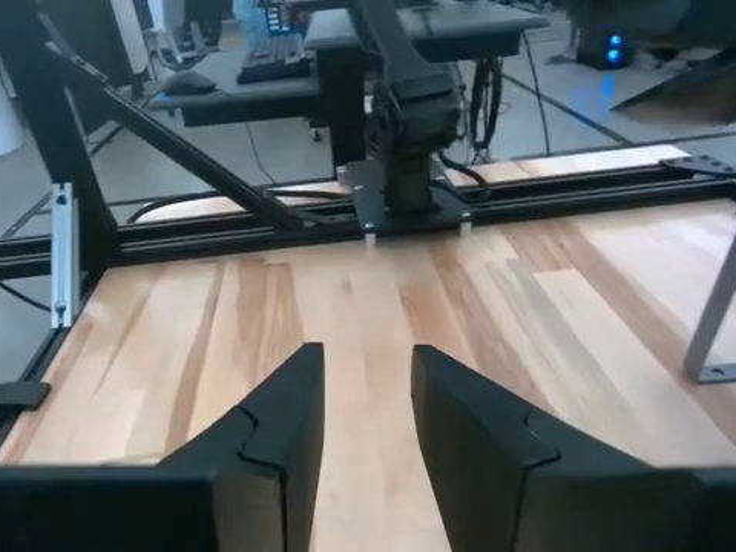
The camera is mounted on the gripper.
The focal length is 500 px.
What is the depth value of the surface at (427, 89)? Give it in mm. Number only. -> 517
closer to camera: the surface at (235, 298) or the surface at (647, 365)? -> surface at (647, 365)
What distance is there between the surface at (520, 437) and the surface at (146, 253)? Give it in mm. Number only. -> 587
